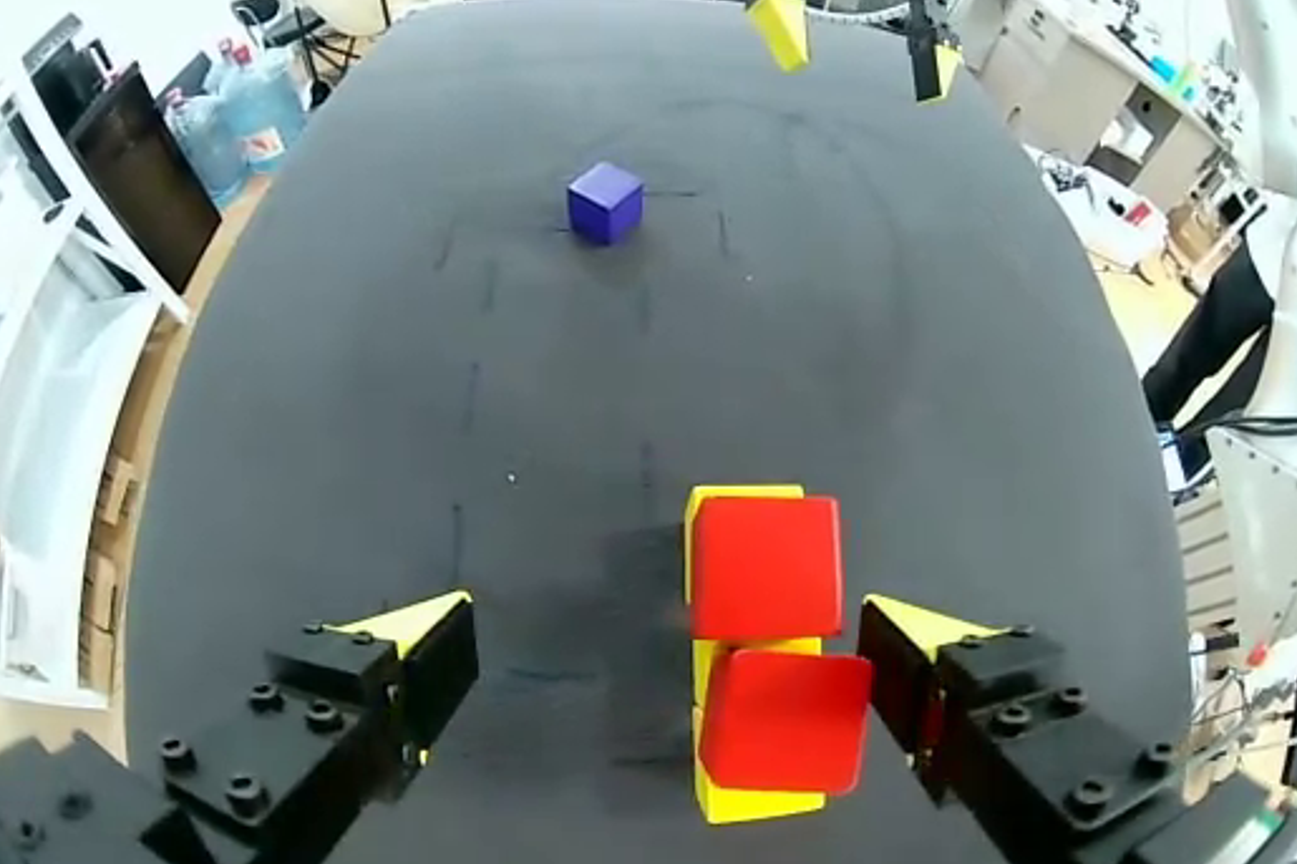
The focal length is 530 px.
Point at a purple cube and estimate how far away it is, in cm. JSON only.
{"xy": [605, 197], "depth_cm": 26.5}
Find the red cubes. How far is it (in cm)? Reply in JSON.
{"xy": [766, 565], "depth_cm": 10.5}
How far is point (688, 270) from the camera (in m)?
0.289
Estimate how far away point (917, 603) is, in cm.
21.8
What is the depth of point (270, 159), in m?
1.332
